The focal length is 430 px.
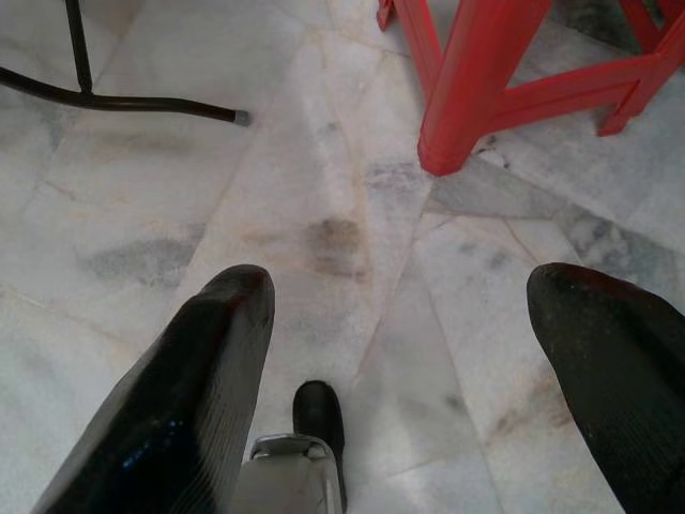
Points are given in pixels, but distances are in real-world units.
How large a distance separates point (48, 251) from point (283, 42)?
0.554 meters

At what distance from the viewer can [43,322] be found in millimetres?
706

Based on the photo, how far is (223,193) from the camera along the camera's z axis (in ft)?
2.407

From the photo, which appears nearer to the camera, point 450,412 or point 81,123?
point 450,412

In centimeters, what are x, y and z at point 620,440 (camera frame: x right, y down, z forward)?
(4.4, 3.0, 6.9)

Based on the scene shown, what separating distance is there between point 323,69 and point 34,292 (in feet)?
2.058

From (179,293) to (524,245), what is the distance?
22.06 inches

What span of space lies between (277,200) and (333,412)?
347 millimetres

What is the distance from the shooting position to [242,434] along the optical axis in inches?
3.05

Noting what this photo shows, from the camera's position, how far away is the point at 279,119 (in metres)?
0.758

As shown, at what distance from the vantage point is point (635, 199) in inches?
27.31

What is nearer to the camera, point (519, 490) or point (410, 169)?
point (519, 490)

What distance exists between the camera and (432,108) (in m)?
0.594

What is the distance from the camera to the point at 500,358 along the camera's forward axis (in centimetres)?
64.9

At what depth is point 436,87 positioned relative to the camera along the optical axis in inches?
22.17

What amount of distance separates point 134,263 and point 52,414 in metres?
0.262

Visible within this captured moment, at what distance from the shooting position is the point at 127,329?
0.694 m

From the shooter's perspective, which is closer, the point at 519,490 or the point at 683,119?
the point at 519,490

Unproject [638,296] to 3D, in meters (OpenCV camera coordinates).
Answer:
(0.051, 0.007, 0.074)

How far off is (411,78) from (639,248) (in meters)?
0.466

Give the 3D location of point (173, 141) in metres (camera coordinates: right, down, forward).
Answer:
(-0.301, -0.202, 0.763)
